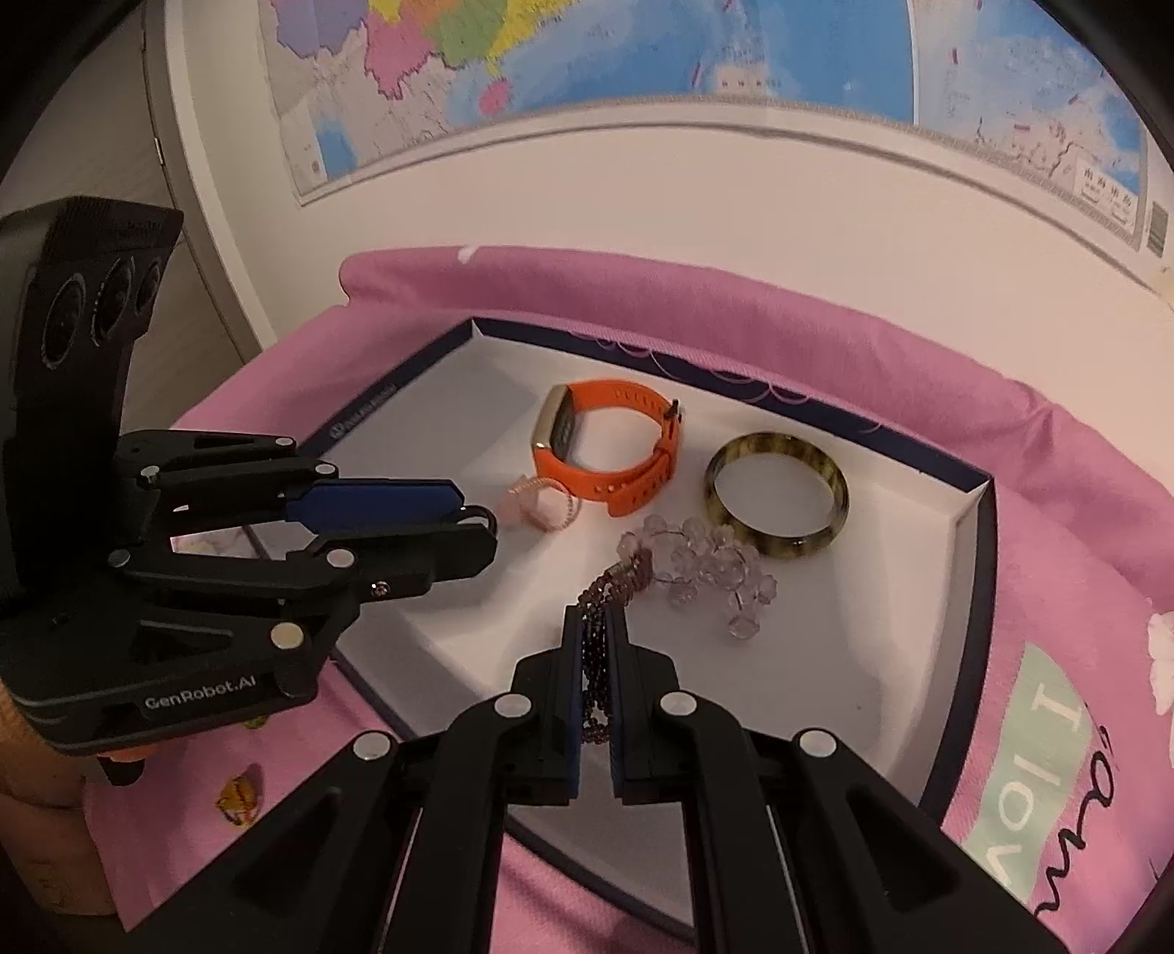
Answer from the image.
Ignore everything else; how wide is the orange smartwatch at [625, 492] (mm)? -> 62 mm.
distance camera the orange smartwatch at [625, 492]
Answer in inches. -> 6.7 in.
